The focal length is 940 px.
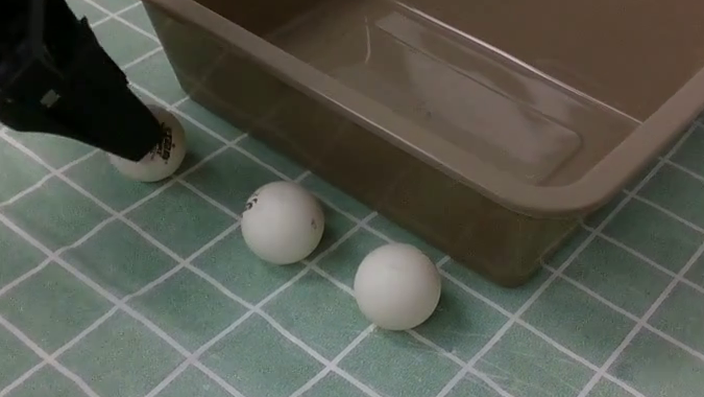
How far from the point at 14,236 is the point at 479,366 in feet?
0.782

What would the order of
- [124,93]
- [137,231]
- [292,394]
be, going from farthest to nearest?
[137,231]
[124,93]
[292,394]

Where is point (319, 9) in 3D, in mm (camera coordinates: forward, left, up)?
(637, 21, 125)

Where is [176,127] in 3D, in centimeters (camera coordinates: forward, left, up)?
(50.2, 9.1, 3.7)

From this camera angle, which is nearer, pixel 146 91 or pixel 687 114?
pixel 687 114

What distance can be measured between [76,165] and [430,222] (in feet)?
0.646

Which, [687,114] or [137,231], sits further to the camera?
[137,231]

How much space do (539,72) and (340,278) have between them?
215mm

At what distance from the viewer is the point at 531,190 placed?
0.385 meters

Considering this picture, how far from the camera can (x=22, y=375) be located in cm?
41.8

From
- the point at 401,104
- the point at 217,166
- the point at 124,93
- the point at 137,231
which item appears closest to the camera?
the point at 124,93

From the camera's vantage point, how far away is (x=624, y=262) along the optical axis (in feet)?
1.577

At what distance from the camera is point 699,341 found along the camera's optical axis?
44.4cm

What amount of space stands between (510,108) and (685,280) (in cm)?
15.4

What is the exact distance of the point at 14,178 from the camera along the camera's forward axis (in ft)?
1.675

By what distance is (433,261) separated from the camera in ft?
1.564

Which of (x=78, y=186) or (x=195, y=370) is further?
(x=78, y=186)

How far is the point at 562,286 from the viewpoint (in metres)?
0.467

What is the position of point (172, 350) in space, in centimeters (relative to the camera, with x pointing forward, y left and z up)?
(43.0, 8.1, -6.9)

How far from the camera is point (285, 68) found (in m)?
0.438

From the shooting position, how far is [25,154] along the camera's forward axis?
524 millimetres

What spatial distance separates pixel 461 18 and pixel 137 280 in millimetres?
284
